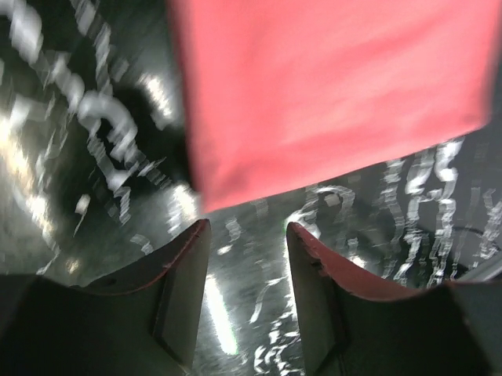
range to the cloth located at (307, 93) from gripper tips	8.0 cm.
